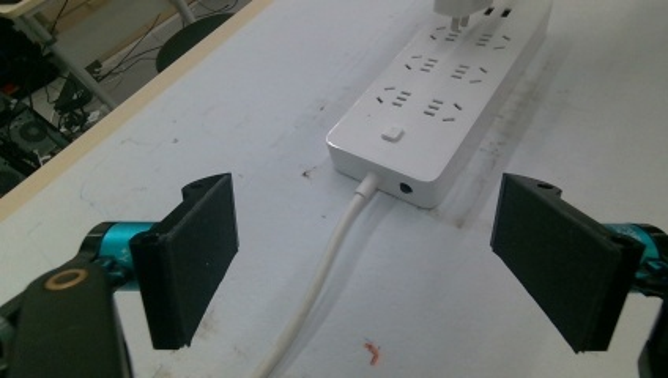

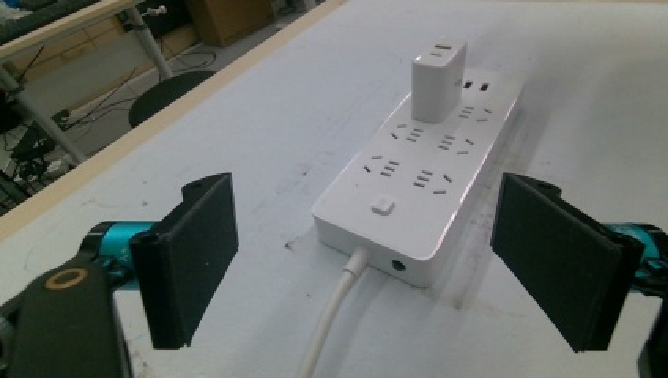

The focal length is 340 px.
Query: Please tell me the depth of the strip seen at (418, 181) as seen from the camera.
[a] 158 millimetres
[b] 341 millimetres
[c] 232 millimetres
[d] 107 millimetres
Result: [c] 232 millimetres
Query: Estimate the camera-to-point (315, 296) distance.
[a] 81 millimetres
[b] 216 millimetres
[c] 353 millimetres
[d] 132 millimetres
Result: [b] 216 millimetres
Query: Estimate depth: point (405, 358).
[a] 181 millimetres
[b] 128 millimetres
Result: [a] 181 millimetres
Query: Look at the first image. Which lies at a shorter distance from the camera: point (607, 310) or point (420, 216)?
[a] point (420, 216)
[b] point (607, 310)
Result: [b] point (607, 310)
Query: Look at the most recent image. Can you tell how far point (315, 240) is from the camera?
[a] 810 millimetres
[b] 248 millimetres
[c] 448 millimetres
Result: [b] 248 millimetres
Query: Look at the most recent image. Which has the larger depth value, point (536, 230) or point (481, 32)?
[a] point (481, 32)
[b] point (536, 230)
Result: [a] point (481, 32)
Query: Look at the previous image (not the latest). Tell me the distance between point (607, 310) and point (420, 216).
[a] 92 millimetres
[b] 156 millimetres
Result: [b] 156 millimetres
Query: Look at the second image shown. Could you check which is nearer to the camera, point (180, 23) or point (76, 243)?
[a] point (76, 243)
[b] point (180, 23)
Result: [a] point (76, 243)
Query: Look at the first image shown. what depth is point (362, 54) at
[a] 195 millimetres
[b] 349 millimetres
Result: [b] 349 millimetres
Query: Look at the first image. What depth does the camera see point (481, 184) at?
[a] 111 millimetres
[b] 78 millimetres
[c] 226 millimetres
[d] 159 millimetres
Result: [c] 226 millimetres
